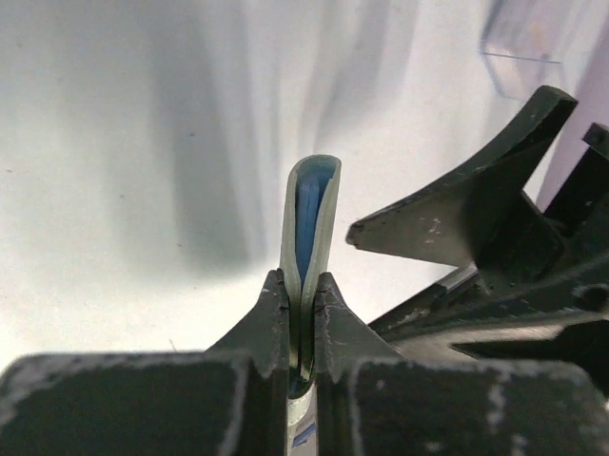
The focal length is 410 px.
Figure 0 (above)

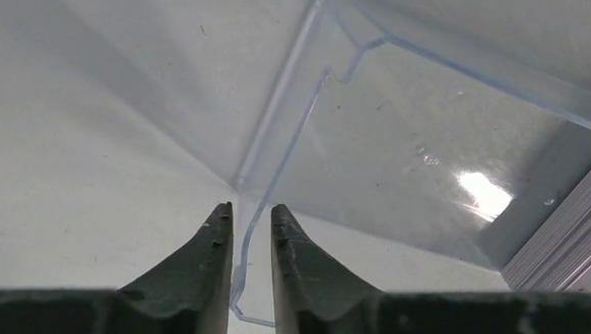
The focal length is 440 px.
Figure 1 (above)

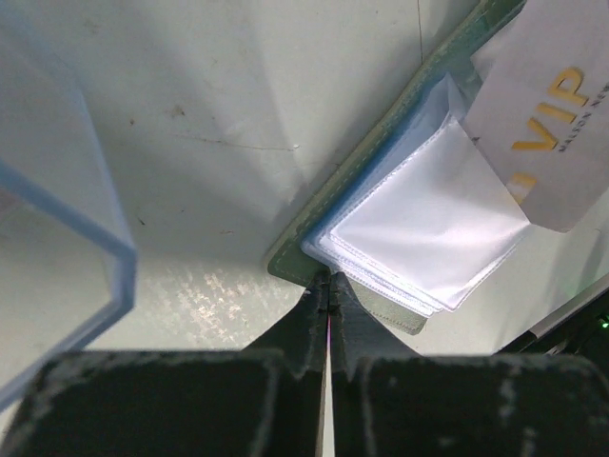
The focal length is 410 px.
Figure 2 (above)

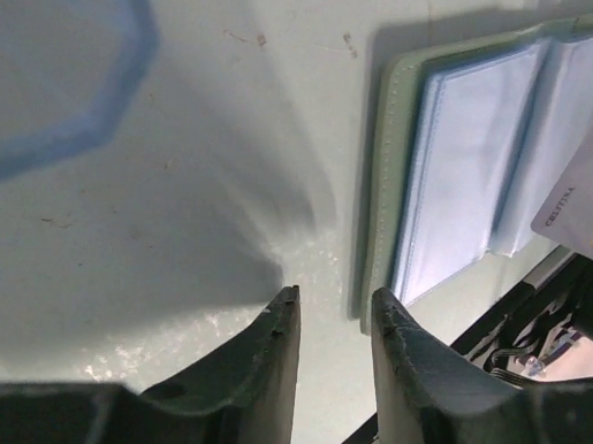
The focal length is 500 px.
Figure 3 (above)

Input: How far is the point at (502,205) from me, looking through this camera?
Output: 20.6 centimetres
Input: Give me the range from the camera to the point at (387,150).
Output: 14.3 centimetres
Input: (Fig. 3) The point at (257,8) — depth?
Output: 10.4 centimetres
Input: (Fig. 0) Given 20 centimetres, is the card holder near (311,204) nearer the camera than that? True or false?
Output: true
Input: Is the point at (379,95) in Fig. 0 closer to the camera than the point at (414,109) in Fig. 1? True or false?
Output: false
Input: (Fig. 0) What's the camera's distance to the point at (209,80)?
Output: 16.3 centimetres
